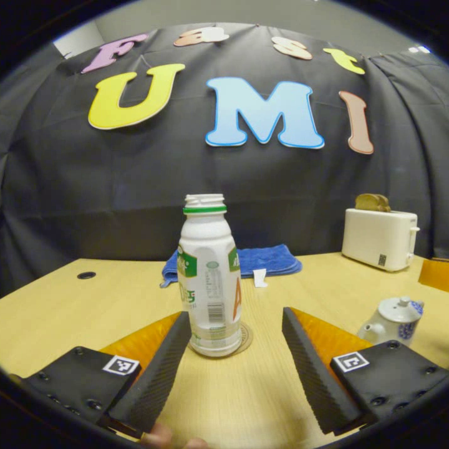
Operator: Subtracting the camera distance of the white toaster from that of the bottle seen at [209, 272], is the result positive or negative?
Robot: negative
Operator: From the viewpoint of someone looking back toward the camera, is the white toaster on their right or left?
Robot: left
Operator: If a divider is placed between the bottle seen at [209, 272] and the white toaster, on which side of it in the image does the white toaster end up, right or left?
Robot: right
